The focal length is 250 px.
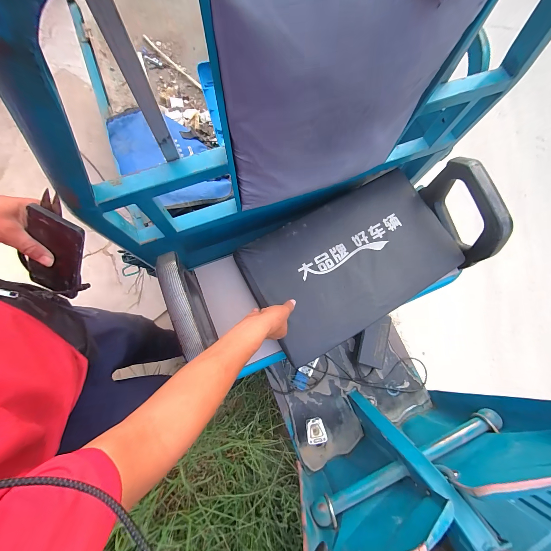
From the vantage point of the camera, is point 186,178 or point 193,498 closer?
point 186,178

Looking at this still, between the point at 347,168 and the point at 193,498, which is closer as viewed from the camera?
the point at 347,168

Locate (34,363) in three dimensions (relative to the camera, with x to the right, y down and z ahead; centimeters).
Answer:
(-30.9, 11.3, 31.7)

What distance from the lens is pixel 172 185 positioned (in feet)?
1.481

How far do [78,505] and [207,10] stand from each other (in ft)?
1.514

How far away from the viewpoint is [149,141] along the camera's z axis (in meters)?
0.655

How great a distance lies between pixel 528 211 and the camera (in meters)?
1.675

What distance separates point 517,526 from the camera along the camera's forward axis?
76.5cm

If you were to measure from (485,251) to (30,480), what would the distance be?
3.093 feet

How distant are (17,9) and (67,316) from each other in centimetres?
43.7

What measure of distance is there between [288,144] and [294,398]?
3.085 ft

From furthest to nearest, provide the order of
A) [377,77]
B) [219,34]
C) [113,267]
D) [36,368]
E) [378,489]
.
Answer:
[113,267] > [378,489] > [377,77] > [36,368] > [219,34]

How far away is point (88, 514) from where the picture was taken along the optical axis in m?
0.205

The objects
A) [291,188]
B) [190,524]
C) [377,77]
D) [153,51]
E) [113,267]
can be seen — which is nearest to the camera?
[377,77]

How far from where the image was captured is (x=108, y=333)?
2.105ft

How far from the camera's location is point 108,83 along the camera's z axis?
1115mm

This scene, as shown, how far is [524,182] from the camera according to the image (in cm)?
173.4

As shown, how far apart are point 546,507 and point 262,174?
4.227 ft

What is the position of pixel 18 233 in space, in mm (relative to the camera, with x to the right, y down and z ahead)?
(-380, -63, 365)

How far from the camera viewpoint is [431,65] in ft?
1.305

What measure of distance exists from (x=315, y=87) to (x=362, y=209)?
1.508 ft

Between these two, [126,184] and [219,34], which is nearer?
[219,34]

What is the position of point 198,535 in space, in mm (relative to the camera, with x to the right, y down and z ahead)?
(-274, 932, 888)
